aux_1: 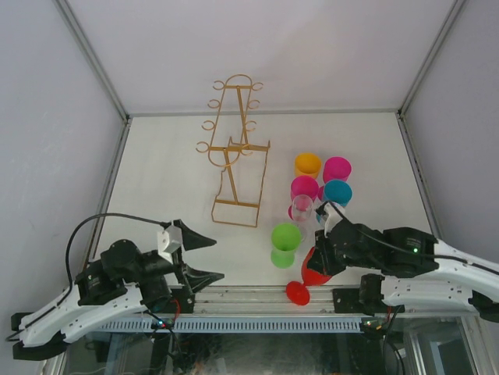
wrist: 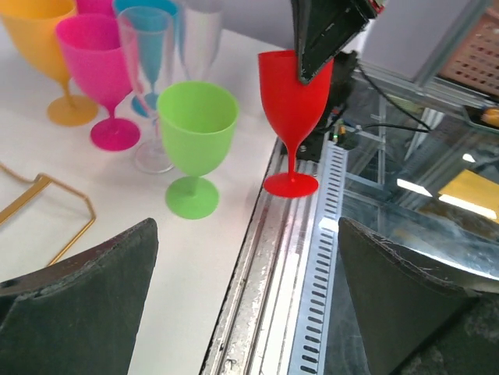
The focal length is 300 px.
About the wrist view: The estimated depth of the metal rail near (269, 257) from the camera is 406 mm.
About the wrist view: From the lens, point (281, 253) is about 415 mm away.
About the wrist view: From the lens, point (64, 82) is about 440 mm away.
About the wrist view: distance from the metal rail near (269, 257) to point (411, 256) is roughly 322 mm
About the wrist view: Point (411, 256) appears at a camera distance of 94 mm.
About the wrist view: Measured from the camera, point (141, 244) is 126 mm away.
